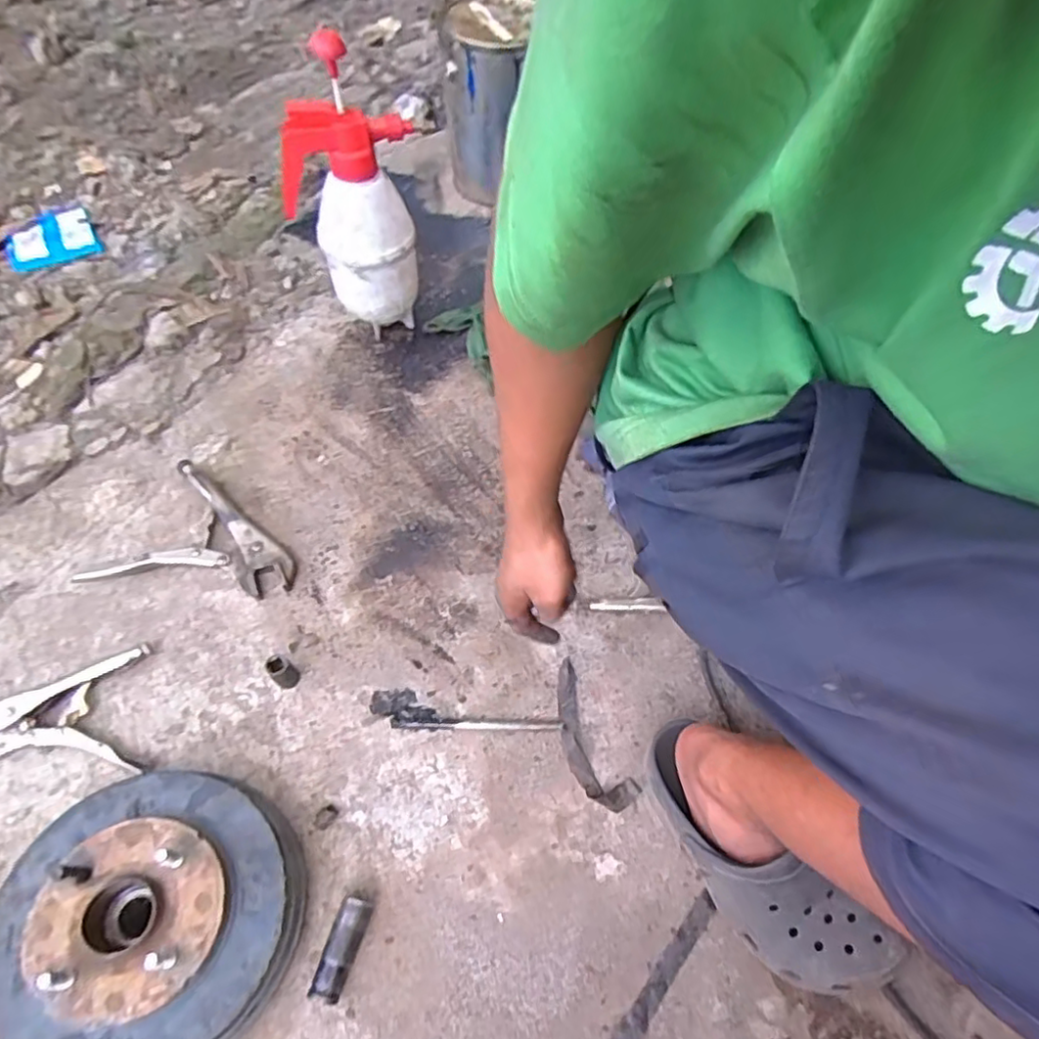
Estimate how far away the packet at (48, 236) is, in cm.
104.3
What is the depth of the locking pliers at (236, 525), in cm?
68.8
